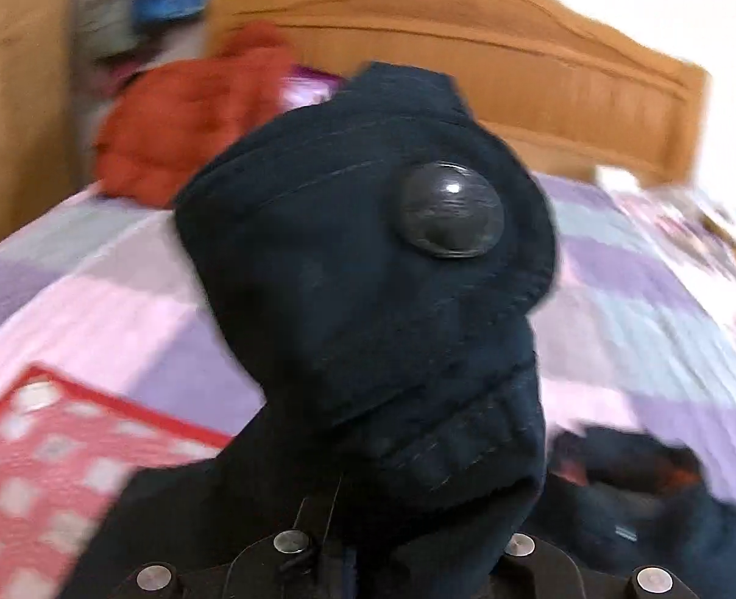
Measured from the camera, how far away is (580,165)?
122.6 centimetres

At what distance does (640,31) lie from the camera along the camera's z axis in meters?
0.930

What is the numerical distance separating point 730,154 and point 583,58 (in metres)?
0.683

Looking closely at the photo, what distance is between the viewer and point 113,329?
47.3 centimetres

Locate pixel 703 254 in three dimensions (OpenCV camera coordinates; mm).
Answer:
(875, -138, 821)

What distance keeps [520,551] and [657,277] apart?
0.864 meters

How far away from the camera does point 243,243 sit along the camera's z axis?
0.263 feet

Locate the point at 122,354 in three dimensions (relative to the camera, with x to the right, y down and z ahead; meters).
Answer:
(-0.304, 0.061, 0.441)

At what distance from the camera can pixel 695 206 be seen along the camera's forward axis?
1.024 metres

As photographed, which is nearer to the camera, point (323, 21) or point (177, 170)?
point (177, 170)

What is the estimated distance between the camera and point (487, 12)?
3.352ft

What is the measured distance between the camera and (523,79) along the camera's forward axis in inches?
44.53

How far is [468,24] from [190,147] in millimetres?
903

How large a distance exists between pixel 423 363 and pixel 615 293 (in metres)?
0.719

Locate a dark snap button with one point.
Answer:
(449, 218)

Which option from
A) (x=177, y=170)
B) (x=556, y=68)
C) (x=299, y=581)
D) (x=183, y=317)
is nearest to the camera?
(x=299, y=581)

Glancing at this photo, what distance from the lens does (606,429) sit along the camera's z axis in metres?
0.367

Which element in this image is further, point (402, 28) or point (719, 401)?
point (402, 28)
